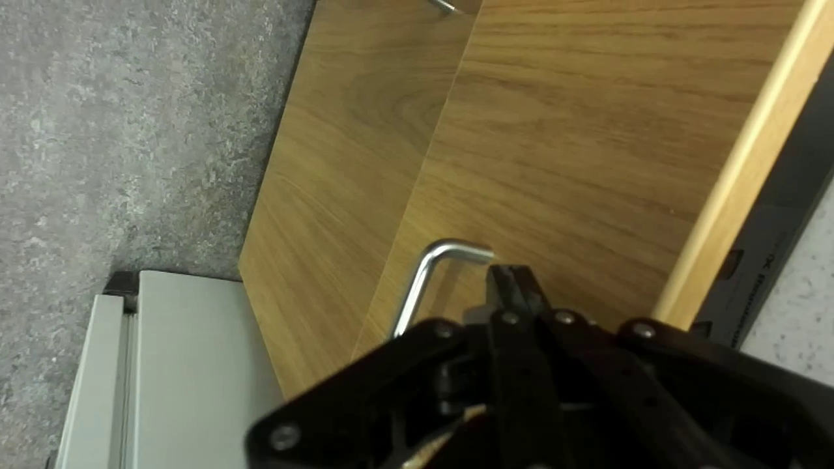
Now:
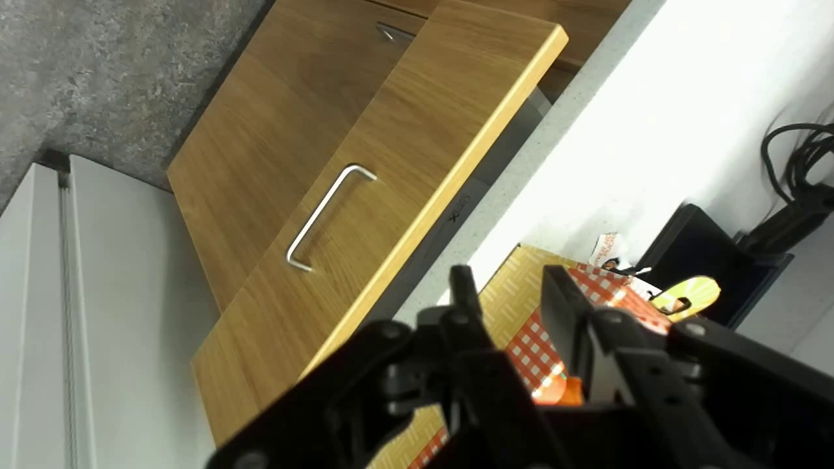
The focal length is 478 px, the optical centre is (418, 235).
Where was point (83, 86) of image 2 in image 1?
[135, 194]
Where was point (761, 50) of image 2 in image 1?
out of view
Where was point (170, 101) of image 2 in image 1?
[228, 185]
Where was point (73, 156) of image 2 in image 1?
[143, 273]
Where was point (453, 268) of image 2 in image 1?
moved
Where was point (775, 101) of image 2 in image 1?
out of view
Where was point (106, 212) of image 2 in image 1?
[177, 332]
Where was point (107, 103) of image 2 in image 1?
[164, 206]
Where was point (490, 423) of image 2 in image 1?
on the gripper
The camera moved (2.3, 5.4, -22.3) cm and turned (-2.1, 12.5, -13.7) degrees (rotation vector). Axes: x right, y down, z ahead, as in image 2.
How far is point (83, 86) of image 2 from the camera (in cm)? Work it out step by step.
In image 1: (135, 194)
Lens distortion: small
Corrected for the turn = (135, 194) rotated by (2.1, -12.5, 13.7) degrees = (-7, 76)
Disparity in x = -7 - 83 = -90 px
Pixels from centre = -7 - 418 = -425 px
Depth = (focal length * move right - pixels from centre * move ahead) / disparity = (478 * 2.3 - (-425) * (-22.3)) / (-90) = (1099.4 - 9477.5) / (-90) = -8378.1 / (-90) = 93.1 cm
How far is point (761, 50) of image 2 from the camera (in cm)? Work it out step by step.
In image 1: out of view, so can't triangulate
Estimated depth ≈ 45.3 cm
